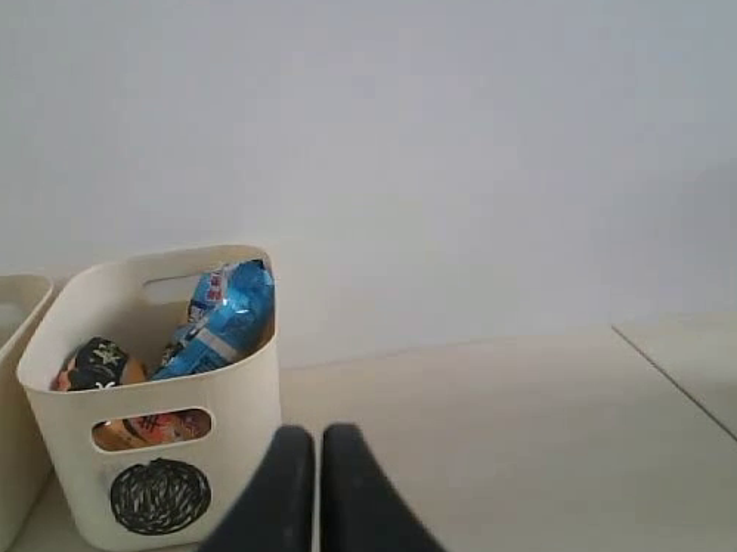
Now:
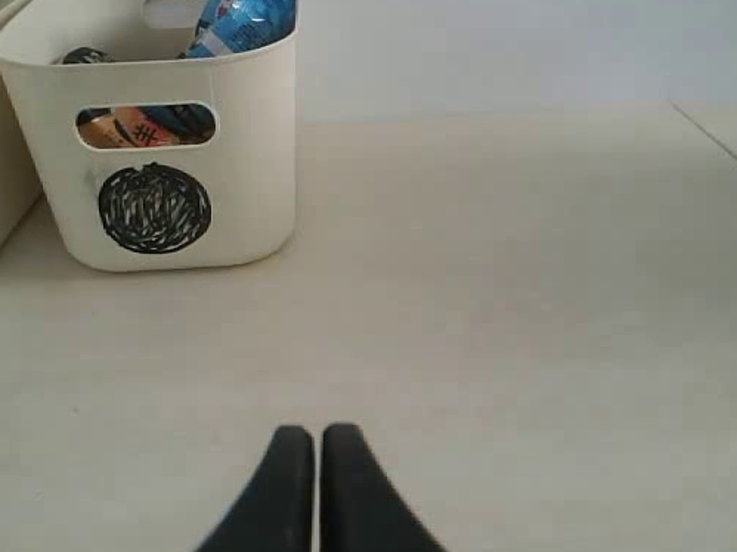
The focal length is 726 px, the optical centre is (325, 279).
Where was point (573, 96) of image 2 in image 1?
[525, 328]
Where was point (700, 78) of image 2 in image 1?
[633, 305]
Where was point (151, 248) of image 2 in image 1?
[157, 530]
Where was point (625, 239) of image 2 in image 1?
[583, 480]
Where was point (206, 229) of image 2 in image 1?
[206, 508]
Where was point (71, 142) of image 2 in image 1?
[87, 450]
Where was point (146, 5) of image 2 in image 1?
[145, 286]
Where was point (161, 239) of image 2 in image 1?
[166, 521]
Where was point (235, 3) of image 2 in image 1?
[223, 300]
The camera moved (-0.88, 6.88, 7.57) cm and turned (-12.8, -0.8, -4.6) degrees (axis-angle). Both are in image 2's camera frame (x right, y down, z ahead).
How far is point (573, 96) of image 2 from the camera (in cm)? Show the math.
Same point in image 1: (525, 328)
Lens distortion: small
Corrected for the turn = (525, 328) rotated by (12.8, 0.8, 4.6) degrees = (539, 181)
Parallax in y = 181 − 96 = 85 px
Pixels from centre = 181 − 279 = -98 px
Depth = (focal length × move down − pixels from centre × move ahead) ÷ parallax = (726 × 6.88 − (-98) × 7.57) ÷ 85 = (4994.88 − (-741.86)) ÷ 85 = 5736.74 ÷ 85 = 67.5 cm
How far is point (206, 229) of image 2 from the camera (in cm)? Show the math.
Same point in image 1: (206, 508)
Lens distortion: small
Corrected for the turn = (206, 508) rotated by (12.8, 0.8, 4.6) degrees = (210, 329)
Parallax in y = 329 − 229 = 100 px
Pixels from centre = 329 − 279 = 50 px
Depth = (focal length × move down − pixels from centre × move ahead) ÷ parallax = (726 × 6.88 − 50 × 7.57) ÷ 100 = (4994.88 − 378.5) ÷ 100 = 4616.38 ÷ 100 = 46.2 cm
